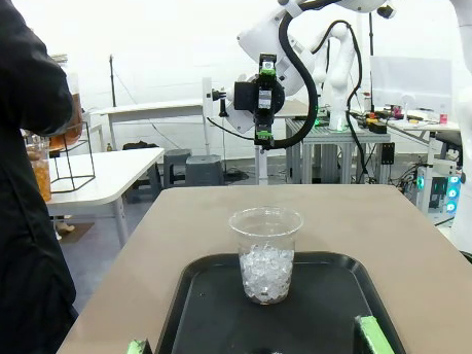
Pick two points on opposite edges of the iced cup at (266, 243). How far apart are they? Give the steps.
Actual span ≈ 12.9 cm
Edges: (266, 206), (266, 304)
Span in the image = 304 − 206 = 98 px
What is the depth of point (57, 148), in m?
0.916
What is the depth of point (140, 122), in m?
3.648
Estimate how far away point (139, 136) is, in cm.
371.1
